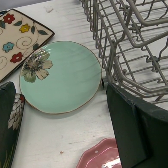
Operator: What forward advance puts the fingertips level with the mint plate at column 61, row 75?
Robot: Approx. 166 millimeters.
